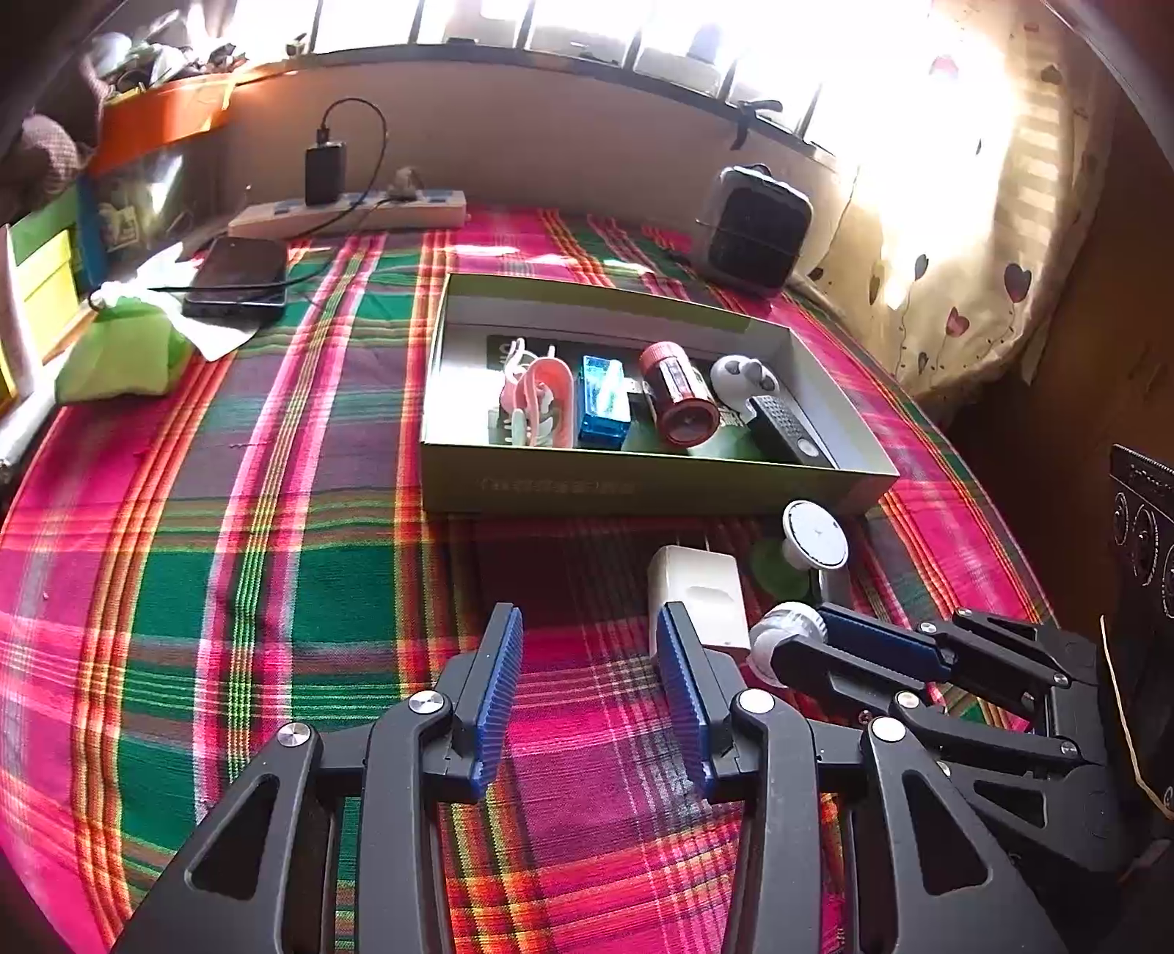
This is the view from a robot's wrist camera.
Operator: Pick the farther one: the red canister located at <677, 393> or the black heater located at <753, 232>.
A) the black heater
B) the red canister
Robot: A
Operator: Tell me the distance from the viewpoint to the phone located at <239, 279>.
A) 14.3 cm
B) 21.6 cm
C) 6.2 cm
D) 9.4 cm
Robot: B
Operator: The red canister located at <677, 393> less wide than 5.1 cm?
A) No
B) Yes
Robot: B
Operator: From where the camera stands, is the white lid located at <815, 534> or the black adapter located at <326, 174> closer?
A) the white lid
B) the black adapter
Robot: A
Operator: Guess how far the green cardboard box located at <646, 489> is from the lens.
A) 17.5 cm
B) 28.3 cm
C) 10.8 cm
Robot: A
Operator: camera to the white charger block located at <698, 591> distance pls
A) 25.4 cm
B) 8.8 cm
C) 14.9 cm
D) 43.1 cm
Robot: C
